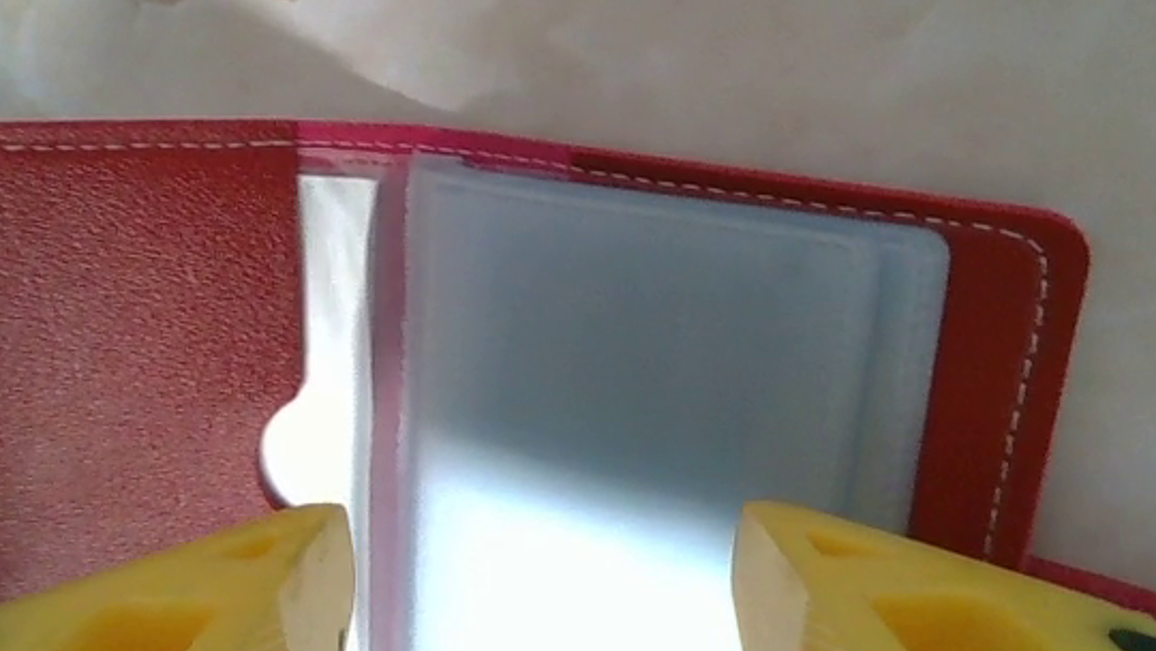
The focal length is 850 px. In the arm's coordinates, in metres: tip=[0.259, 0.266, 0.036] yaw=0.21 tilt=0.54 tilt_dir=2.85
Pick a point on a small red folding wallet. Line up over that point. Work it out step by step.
Small red folding wallet: at (630, 343)
Going straight down, the gripper lands at: (596, 484)
Error right in the picture ≈ 0.004 m
Error up in the picture ≈ 0.019 m
Picture right, in the arm's axes = (cos(yaw), sin(yaw)) = (cos(0.21), sin(0.21)) = (0.978, 0.208)
Picture up, in the arm's axes = (-sin(yaw), cos(yaw)) = (-0.208, 0.978)
Move = error right × picture right + error up × picture up = 0.004 × (0.978, 0.208) + 0.019 × (-0.208, 0.978) = (0.000, 0.019) m
Goal = tip + move = (0.259, 0.266) + (0.000, 0.019) = (0.259, 0.285) m
Distance to move = √(0.000² + 0.019²) = 0.019 m
Lined up before the move (within 0.02 m)? 0.019 < 0.02, so yes
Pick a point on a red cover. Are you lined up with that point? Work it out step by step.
Red cover: at (78, 339)
Going straight down, the gripper lands at: (596, 484)
Error right in the picture ≈ -0.070 m
Error up in the picture ≈ 0.014 m
Picture right, in the arm's axes = (cos(yaw), sin(yaw)) = (cos(0.21), sin(0.21)) = (0.978, 0.208)
Picture up, in the arm's axes = (-sin(yaw), cos(yaw)) = (-0.208, 0.978)
Move = error right × picture right + error up × picture up = -0.070 × (0.978, 0.208) + 0.014 × (-0.208, 0.978) = (-0.071, -0.001) m
Goal = tip + move = (0.259, 0.266) + (-0.071, -0.001) = (0.188, 0.265) m
Distance to move = √((-0.071)² + (-0.001)²) = 0.071 m
Lined up (within 0.02 m)? 0.071 ≥ 0.02, so no
